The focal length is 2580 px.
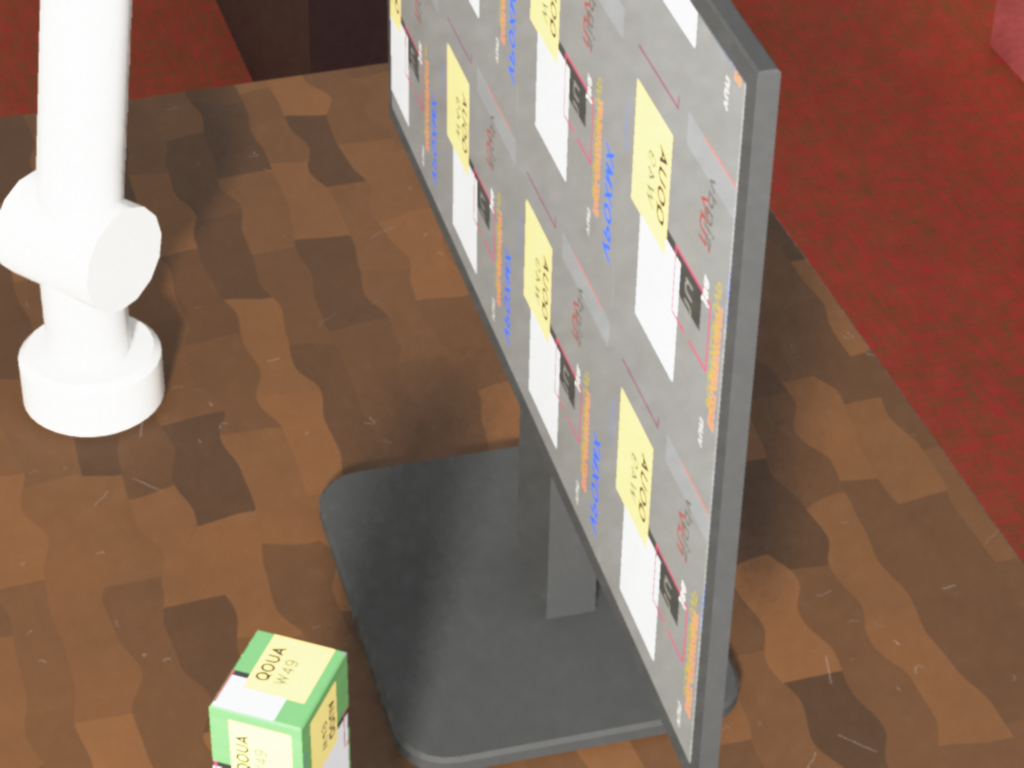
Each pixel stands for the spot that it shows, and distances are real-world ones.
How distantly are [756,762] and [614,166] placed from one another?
34.8 cm

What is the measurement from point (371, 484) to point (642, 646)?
325mm

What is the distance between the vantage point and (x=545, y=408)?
116.3 centimetres

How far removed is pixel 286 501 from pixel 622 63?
463 mm

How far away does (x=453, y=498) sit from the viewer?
134.4 cm

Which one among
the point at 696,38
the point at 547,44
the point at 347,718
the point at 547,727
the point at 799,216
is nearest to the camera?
the point at 696,38

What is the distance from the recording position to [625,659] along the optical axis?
124.9cm

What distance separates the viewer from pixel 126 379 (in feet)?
4.534

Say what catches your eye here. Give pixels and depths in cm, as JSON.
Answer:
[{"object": "monitor", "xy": [610, 368], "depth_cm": 104.3}]

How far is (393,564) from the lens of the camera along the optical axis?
130.2cm

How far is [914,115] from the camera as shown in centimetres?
329.9

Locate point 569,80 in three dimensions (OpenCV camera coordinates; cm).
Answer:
(2.3, -12.2, 103.8)

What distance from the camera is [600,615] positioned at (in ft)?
4.179

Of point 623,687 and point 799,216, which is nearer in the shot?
point 623,687

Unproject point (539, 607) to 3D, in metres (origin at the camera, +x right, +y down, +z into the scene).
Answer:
(0.014, 0.111, 1.278)

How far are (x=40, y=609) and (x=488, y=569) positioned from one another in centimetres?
22.5

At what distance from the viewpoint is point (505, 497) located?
52.97 inches

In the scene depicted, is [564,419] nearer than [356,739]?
Yes
